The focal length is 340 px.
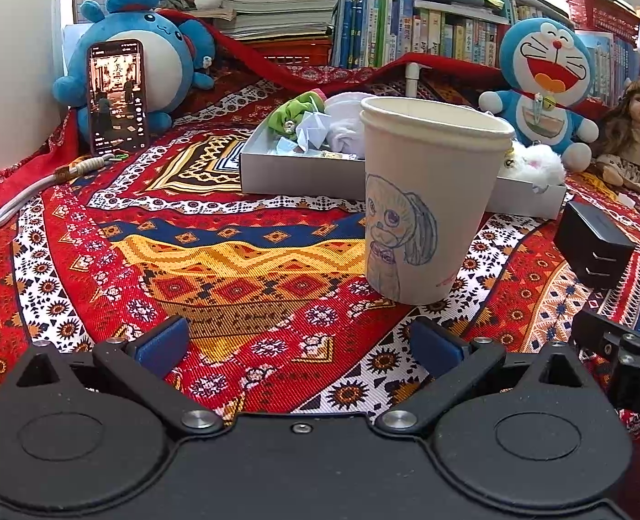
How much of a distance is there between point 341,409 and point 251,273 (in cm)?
9.5

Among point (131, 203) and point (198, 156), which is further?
point (198, 156)

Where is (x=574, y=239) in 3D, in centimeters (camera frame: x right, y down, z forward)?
(19.6, -1.2, 20.7)

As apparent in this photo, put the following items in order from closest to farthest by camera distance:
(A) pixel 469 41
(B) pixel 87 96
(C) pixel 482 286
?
(C) pixel 482 286 < (B) pixel 87 96 < (A) pixel 469 41

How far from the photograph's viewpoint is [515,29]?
380 mm

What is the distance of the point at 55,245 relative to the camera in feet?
0.640

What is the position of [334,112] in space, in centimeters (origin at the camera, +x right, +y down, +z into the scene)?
(1.7, -15.7, 34.0)

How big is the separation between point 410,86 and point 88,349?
593 millimetres

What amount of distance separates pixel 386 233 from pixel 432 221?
0.025m

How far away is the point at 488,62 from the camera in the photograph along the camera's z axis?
54.2 cm

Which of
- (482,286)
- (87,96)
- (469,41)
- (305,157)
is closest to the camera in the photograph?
(482,286)

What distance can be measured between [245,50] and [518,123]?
0.457 m

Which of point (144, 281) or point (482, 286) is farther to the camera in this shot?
point (482, 286)

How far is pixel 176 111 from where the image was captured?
0.506 meters

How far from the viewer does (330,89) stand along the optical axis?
51.8cm

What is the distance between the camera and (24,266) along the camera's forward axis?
17.2cm

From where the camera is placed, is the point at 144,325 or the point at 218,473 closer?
the point at 218,473

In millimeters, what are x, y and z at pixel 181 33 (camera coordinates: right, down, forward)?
(-221, -365, 429)

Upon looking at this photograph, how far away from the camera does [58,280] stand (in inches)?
6.60

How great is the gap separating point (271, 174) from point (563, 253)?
245 millimetres

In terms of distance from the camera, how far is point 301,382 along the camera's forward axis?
13.4 centimetres

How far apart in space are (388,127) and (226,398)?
126 mm

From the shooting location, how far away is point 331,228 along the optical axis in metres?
0.229
